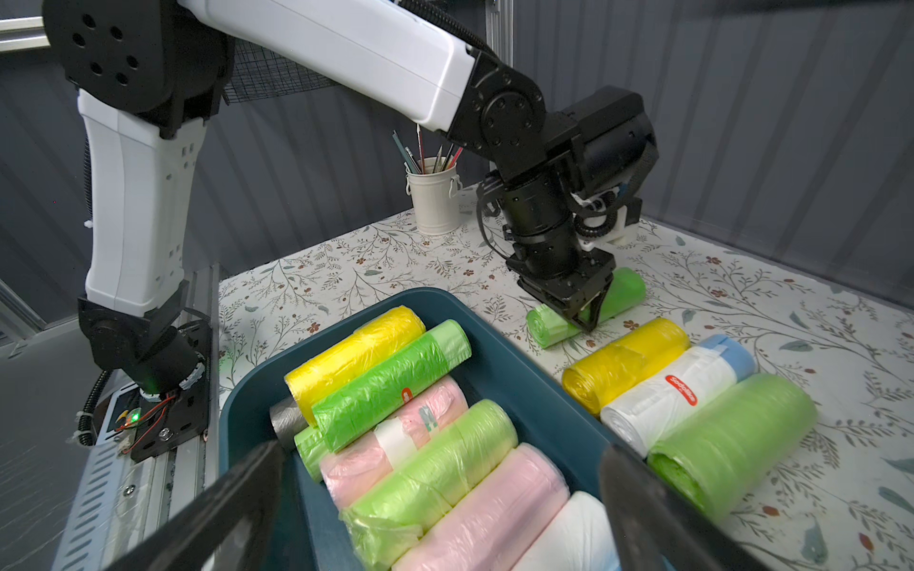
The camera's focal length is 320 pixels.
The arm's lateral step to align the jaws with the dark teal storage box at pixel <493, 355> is 1.9 in right.
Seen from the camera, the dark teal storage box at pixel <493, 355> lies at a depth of 12.5 in.
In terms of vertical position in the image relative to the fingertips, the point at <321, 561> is further down.
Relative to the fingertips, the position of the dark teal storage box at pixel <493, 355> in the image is higher.
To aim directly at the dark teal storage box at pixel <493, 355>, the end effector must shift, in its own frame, down.
